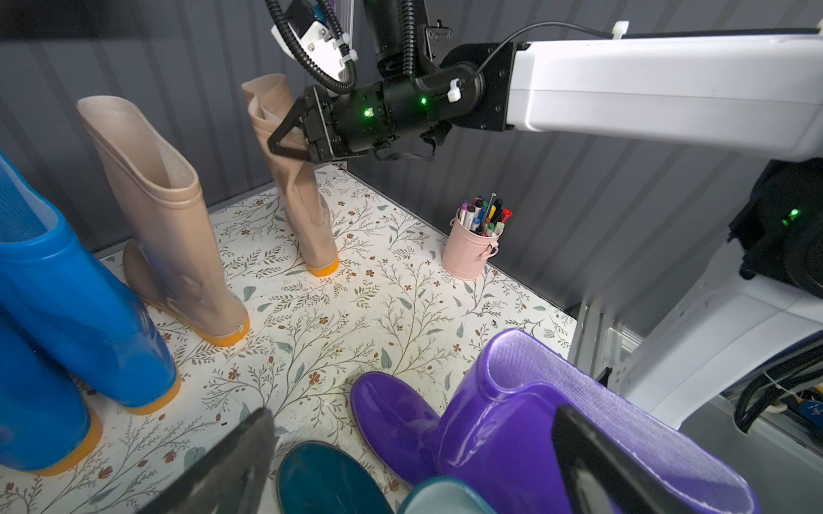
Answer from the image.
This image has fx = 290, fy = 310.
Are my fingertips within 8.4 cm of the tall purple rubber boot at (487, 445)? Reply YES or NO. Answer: NO
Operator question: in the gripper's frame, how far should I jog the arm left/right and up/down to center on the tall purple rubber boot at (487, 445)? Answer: right 5.8 cm, down 13.3 cm
